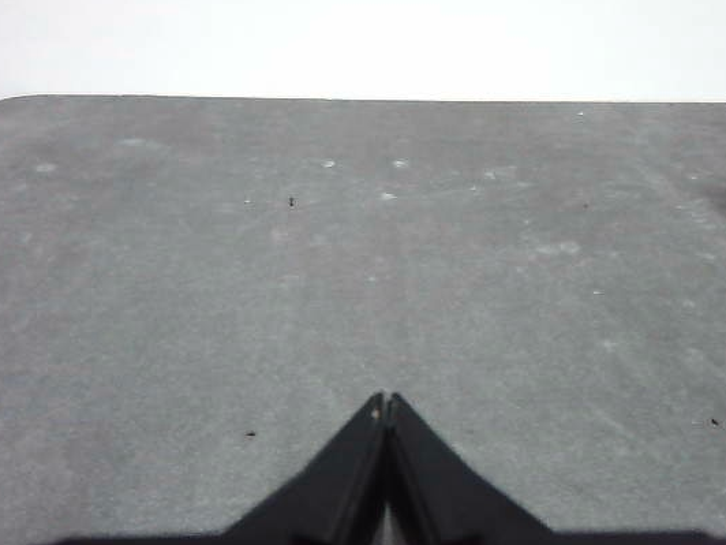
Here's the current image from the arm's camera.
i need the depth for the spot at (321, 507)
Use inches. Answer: About 3.3 in
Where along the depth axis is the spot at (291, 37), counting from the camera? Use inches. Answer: About 26.0 in
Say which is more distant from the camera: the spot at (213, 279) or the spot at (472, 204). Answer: The spot at (472, 204)
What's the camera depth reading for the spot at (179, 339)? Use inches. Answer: About 13.1 in
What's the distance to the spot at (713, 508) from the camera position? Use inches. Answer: About 9.7 in
